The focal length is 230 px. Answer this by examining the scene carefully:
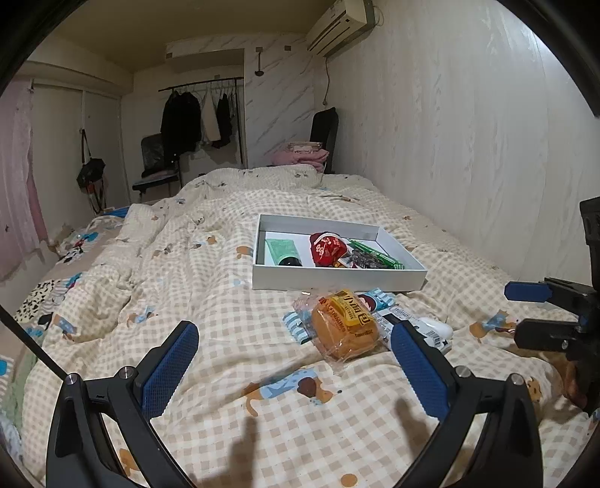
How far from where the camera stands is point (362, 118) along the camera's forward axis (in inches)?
46.88

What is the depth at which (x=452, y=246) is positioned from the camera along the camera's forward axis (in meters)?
0.618

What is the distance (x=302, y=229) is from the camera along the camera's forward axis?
46.7 centimetres

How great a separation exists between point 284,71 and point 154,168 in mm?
1671

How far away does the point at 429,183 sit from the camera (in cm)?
80.6

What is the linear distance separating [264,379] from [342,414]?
2.83 inches

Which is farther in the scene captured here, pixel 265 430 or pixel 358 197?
pixel 358 197

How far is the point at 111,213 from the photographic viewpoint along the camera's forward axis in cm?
118.6

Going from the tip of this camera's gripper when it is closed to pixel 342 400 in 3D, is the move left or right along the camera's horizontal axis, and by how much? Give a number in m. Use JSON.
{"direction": "right", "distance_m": 0.037}

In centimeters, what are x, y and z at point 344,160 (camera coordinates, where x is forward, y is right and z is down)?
(153.7, 36.5, -69.5)

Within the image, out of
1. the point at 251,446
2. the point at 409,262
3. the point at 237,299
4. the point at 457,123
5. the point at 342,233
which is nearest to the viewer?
the point at 251,446

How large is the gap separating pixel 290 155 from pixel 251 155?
0.686 metres

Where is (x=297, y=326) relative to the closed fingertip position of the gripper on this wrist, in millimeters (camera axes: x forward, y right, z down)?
(98, 3, 36)

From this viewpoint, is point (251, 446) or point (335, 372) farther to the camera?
point (335, 372)

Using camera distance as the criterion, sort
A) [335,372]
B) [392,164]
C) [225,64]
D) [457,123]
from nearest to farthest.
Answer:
1. [335,372]
2. [457,123]
3. [392,164]
4. [225,64]

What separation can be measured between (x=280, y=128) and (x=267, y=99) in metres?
0.319

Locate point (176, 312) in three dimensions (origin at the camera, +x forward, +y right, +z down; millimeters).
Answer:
(317, -182, 86)

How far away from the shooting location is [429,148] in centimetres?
75.3

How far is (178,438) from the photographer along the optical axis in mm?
126

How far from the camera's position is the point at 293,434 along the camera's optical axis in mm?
126

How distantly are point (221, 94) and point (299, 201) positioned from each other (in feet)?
7.093

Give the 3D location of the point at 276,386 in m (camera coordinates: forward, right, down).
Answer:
(0.170, -0.014, 0.107)

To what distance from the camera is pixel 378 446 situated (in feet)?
0.353

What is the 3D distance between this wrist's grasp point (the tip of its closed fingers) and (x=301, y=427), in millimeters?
87

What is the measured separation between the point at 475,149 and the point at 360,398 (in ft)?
2.709

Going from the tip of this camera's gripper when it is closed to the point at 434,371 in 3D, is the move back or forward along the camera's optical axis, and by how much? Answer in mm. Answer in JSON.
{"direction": "back", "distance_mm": 64}

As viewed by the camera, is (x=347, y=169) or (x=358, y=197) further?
(x=347, y=169)
